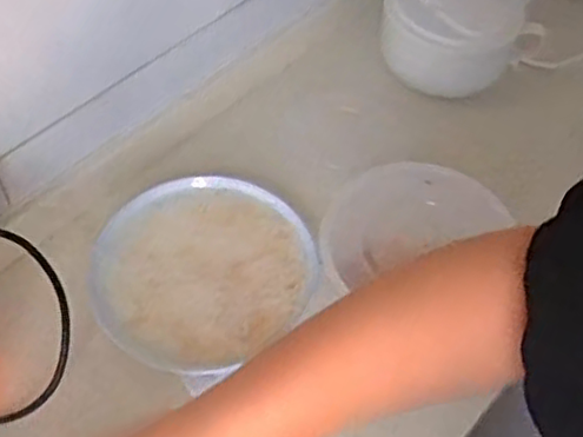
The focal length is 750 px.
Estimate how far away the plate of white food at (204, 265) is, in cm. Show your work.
Edges: (90, 274), (318, 274)
True span ≈ 20.3 cm
Span in the image = 318 − 90 = 228 px
Depth = focal length × true span ÷ span in the image = 750 × 20.3 ÷ 228 = 66.8 cm
